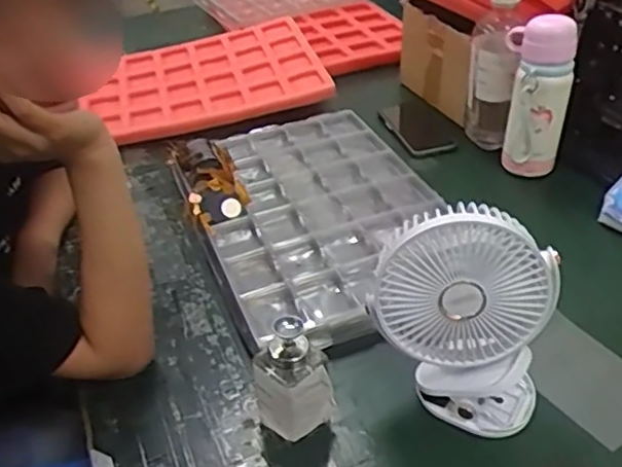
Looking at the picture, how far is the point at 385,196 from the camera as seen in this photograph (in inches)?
35.73

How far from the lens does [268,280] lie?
2.554ft

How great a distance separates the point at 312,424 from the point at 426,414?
0.386ft

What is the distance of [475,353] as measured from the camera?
24.19 inches

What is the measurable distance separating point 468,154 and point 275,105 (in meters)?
0.33

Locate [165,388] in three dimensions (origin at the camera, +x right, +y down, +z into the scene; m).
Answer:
(-0.148, 0.156, 0.665)

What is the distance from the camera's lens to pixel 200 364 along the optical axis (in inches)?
26.93

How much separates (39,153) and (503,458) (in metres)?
0.48

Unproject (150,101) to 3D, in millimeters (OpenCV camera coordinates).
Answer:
(-280, -231, 1149)

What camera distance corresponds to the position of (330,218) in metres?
0.85

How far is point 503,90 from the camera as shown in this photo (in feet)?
3.06

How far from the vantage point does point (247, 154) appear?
0.98 meters

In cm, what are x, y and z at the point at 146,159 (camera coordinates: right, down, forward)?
(-25.7, -11.5, 102.7)

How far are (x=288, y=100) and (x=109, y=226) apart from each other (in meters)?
0.53

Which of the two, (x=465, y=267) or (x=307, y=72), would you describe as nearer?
(x=465, y=267)

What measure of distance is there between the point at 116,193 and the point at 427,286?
305mm

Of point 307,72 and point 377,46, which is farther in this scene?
point 377,46

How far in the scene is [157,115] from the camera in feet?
3.58

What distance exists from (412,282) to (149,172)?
1.805ft

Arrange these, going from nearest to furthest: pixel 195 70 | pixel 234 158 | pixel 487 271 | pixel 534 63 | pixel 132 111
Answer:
1. pixel 487 271
2. pixel 534 63
3. pixel 234 158
4. pixel 132 111
5. pixel 195 70

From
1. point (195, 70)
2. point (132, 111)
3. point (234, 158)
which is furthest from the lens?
point (195, 70)

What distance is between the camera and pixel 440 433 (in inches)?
24.83

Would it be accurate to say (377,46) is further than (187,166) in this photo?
Yes
